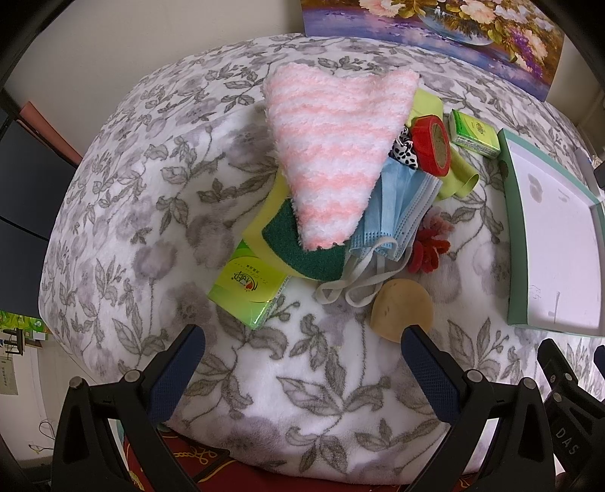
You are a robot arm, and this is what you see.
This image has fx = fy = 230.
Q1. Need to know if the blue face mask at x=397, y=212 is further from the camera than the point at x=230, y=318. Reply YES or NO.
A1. NO.

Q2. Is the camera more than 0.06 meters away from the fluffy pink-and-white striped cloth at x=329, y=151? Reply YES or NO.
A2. YES.

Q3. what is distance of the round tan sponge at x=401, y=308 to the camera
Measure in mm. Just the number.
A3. 156

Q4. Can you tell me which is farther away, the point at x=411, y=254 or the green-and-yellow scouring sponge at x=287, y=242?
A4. point at x=411, y=254

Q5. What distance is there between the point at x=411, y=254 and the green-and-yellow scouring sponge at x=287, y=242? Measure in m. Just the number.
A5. 0.098

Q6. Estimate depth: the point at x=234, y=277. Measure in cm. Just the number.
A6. 16.9

